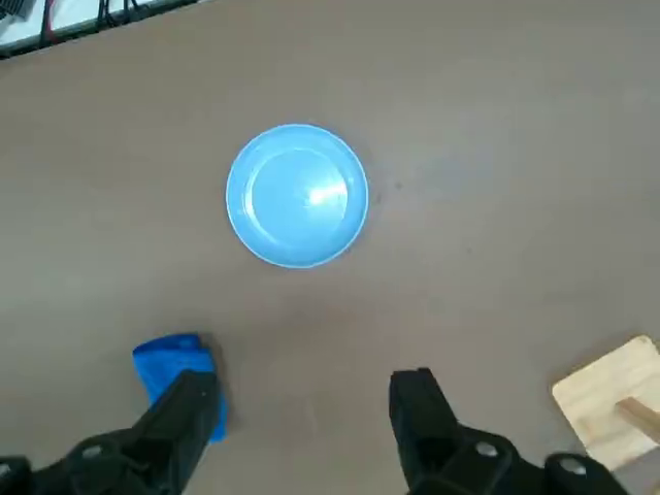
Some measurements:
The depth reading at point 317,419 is 0.60 meters.
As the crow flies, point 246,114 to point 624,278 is 0.59 meters.
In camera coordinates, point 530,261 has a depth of 0.57 meters.
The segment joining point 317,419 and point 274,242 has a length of 0.28 meters.
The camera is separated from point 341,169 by 0.56 meters.
